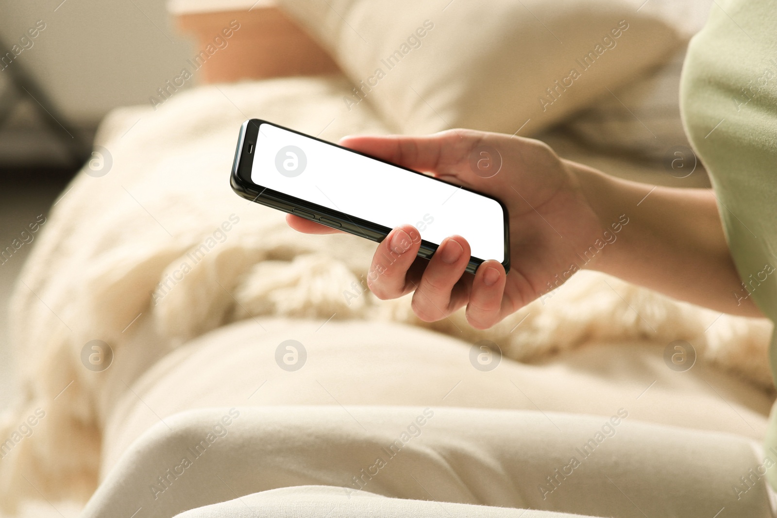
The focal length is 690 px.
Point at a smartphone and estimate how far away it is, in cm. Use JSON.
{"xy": [363, 193], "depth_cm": 34.9}
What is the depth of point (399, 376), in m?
0.379
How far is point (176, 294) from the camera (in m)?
0.414
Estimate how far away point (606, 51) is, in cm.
51.1
